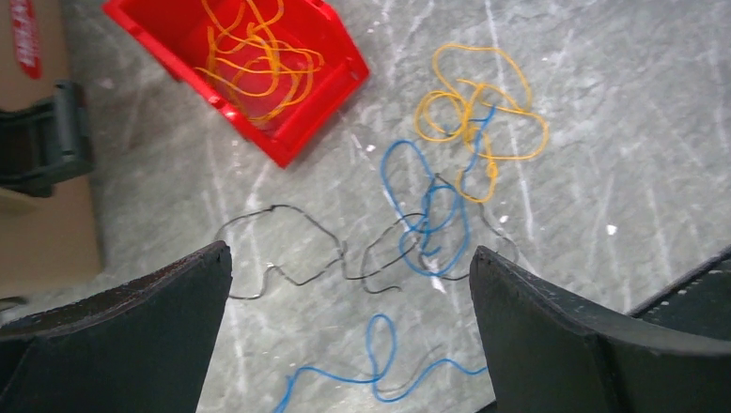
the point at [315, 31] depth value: 355 mm
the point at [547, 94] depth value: 403 mm
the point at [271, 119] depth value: 382 mm
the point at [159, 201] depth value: 371 mm
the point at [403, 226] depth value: 378 mm
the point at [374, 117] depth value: 391 mm
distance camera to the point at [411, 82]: 398 mm
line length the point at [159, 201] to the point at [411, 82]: 263 mm
